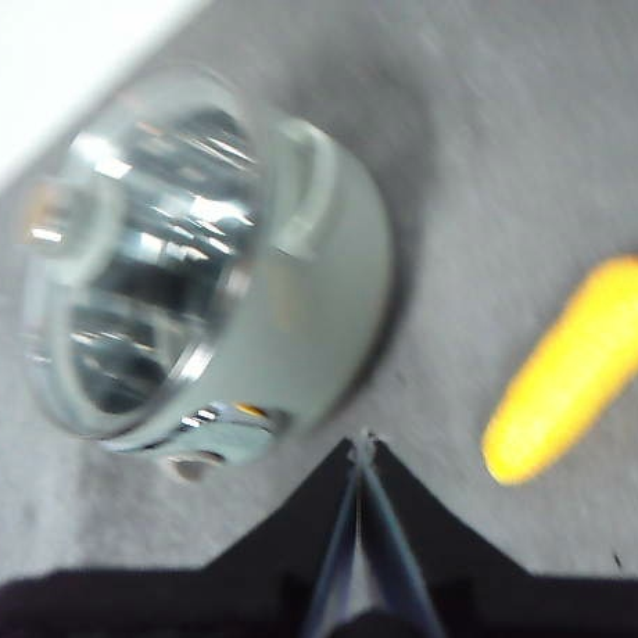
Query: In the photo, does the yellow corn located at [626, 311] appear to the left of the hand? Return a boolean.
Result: false
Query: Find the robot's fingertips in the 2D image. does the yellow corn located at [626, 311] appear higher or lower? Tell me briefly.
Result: The yellow corn located at [626, 311] is higher in the 2D image.
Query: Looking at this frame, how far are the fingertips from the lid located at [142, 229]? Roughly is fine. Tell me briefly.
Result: The fingertips are 15 inches from the lid located at [142, 229].
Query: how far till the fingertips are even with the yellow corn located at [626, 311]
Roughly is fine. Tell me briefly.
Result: The yellow corn located at [626, 311]: 6 inches.
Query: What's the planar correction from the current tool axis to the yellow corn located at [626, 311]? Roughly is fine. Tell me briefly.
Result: Go 5 inches to the right and 1 inch down.
